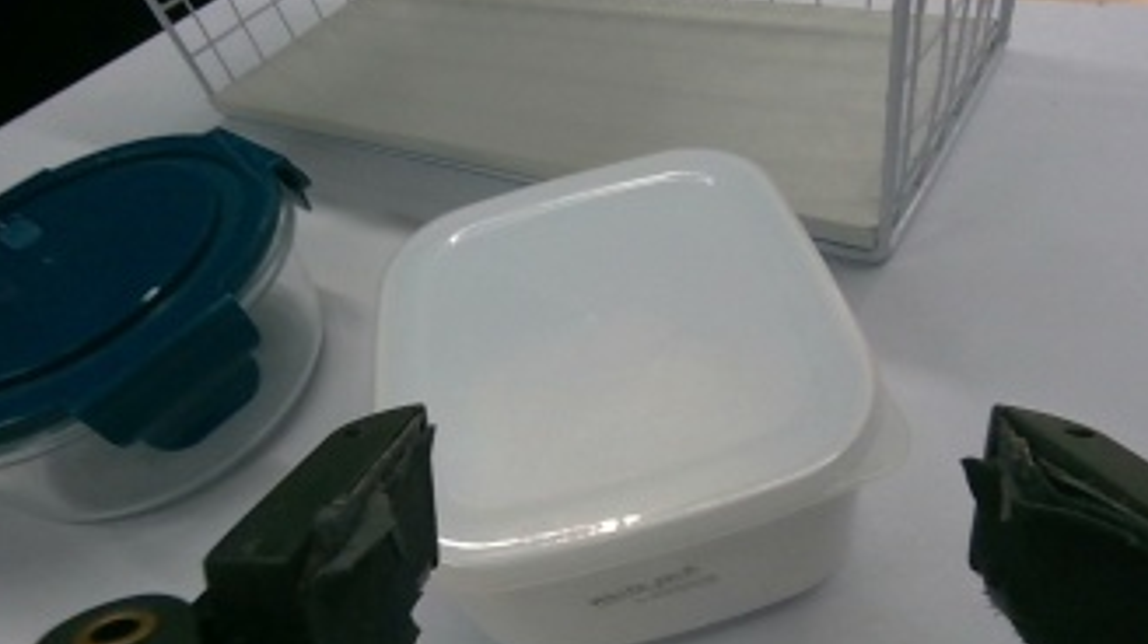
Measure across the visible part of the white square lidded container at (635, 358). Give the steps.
True size ≈ 13.1 cm
Edge pixels: (557, 181), (713, 623)
Apparent size = √((713 - 557)² + (623 - 181)²) = 469 px
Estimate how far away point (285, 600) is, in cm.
6.4
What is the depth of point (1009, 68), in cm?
33.1
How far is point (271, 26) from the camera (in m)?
0.52
